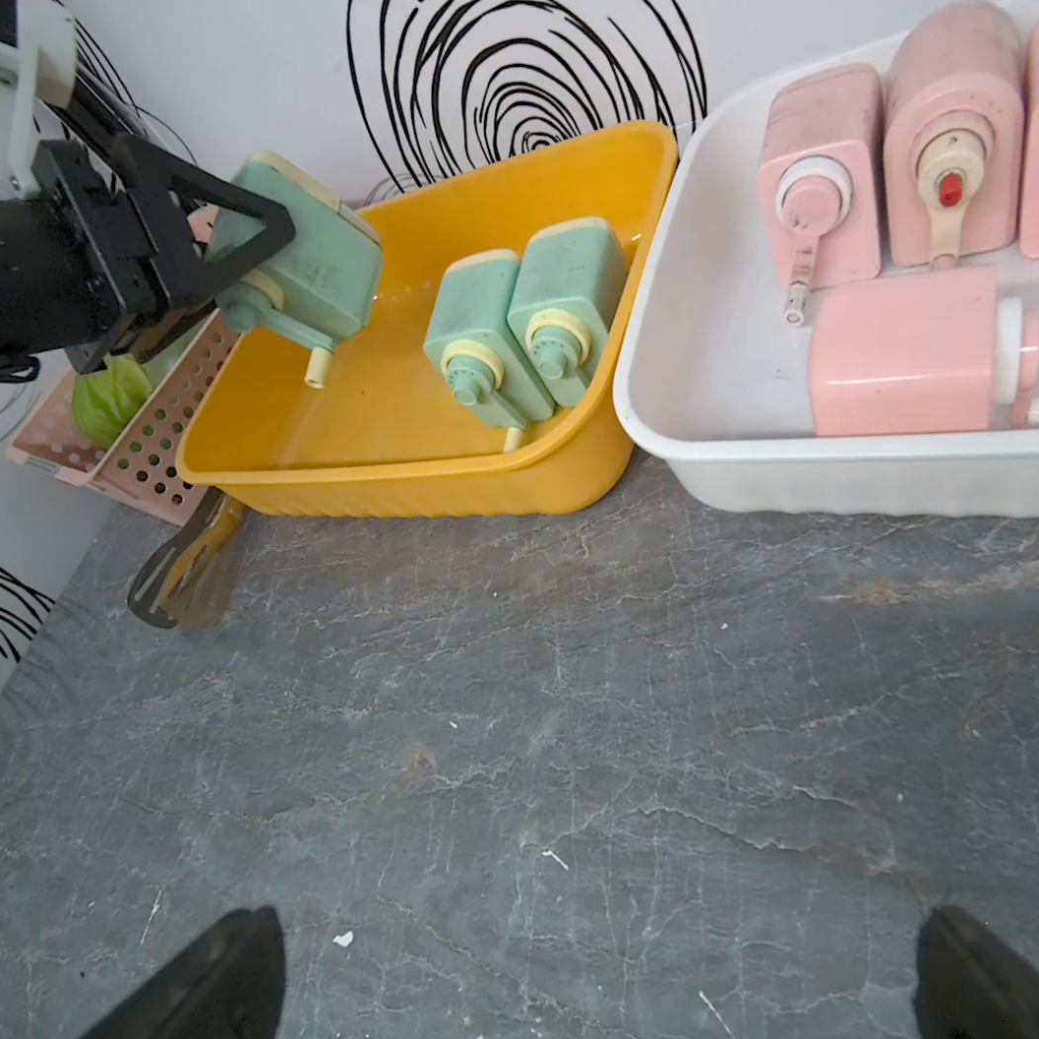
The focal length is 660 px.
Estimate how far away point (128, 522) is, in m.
0.61
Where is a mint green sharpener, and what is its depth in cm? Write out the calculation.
Location: (572, 278)
Edges: (542, 379), (589, 217)
Size in the image = √((589 − 542)² + (379 − 217)²) = 169 px
Real size ≈ 8.7 cm
Depth = focal length × real size ÷ size in the image = 660 × 8.7 ÷ 169 = 34.0 cm
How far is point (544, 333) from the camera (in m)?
0.35
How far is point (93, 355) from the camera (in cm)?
31.8
